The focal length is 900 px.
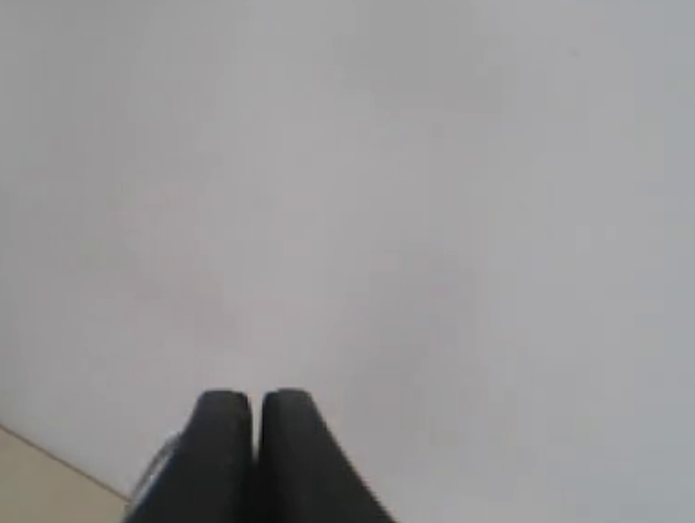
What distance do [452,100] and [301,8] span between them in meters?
0.126

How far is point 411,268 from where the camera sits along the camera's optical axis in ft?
2.205

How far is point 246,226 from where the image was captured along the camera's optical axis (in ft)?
2.359

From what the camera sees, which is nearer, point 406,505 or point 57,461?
point 406,505

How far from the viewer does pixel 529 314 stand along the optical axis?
0.648m

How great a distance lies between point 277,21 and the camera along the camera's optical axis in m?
0.644

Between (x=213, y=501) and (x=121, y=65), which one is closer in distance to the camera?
(x=213, y=501)

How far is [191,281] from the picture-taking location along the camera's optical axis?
761 mm

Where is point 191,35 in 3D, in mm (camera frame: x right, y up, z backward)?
(-119, 173, -678)

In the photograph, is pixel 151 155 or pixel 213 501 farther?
pixel 151 155

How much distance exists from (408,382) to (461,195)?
15.9 cm

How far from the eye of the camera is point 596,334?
0.633m

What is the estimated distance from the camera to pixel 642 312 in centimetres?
61.4

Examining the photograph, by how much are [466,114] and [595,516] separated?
30.2 centimetres

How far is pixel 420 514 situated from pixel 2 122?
0.495m

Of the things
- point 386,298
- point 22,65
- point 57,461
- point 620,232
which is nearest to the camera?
point 620,232

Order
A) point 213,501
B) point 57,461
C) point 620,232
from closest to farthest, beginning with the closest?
1. point 213,501
2. point 620,232
3. point 57,461

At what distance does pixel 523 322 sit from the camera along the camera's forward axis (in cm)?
65.1

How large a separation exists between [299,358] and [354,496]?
0.654 m

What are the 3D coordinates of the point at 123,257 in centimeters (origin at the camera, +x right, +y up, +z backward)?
(-19.7, 0.3, -78.5)

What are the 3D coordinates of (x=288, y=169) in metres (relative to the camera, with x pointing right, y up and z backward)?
(-0.044, 0.070, -0.684)

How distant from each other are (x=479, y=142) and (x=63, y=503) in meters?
0.535

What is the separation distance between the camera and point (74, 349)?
852 mm
